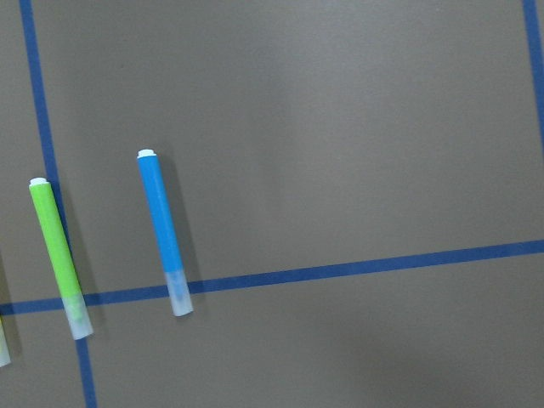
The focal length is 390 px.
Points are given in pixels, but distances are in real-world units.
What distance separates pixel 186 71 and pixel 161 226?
12.7 centimetres

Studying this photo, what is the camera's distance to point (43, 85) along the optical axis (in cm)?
32.8

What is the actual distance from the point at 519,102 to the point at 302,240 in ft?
0.657

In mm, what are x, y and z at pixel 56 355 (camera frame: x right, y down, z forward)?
(-184, 131, 333)

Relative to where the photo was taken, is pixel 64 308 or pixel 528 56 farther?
pixel 64 308

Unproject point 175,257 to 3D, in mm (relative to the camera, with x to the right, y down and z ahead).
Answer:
(-77, 43, 312)

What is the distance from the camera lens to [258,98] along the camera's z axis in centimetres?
31.6

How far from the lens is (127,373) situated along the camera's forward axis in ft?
1.082

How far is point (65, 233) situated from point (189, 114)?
0.145m

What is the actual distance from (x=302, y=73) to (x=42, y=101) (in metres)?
0.218

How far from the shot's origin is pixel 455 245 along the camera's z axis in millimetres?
310

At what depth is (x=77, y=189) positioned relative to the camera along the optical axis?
0.328 metres

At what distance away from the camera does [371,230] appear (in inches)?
12.33

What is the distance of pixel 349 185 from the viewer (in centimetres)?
31.3

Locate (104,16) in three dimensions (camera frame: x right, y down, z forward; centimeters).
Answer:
(-13.9, -15.4, 32.3)

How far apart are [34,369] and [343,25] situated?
15.20 inches

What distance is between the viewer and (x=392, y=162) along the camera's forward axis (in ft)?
1.019

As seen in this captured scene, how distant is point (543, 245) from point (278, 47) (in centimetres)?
26.1

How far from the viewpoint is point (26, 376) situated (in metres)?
0.335
